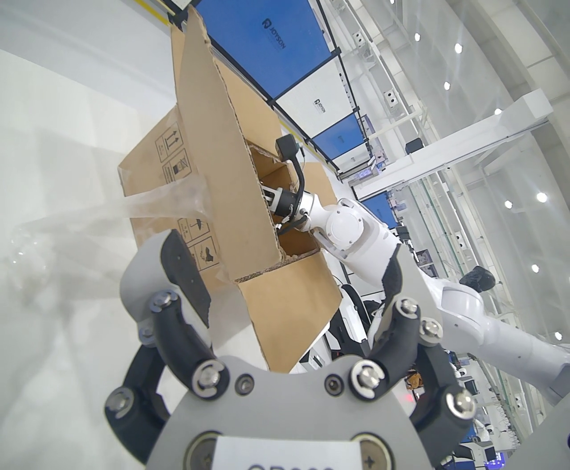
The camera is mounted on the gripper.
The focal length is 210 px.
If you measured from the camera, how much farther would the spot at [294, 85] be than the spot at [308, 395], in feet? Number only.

9.0

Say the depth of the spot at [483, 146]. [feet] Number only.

13.8

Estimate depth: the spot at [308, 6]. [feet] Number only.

6.3

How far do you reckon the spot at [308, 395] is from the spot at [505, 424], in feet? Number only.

23.7

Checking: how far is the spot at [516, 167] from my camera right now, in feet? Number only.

15.0

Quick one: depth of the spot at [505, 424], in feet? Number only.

12.7

